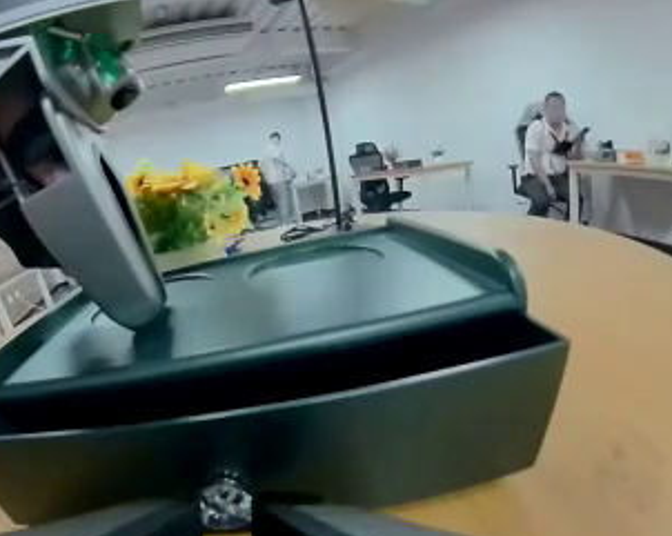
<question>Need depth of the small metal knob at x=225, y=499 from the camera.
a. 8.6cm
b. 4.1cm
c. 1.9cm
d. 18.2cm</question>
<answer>a</answer>
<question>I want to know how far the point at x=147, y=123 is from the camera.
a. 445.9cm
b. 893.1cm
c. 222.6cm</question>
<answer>a</answer>
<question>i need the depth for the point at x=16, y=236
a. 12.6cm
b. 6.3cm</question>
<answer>a</answer>
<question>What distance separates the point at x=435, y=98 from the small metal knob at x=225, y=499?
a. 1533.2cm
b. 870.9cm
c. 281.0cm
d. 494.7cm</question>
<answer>d</answer>
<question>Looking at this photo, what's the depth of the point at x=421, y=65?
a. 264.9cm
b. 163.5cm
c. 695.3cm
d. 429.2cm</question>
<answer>d</answer>
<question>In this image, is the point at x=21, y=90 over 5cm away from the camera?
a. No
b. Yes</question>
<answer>b</answer>
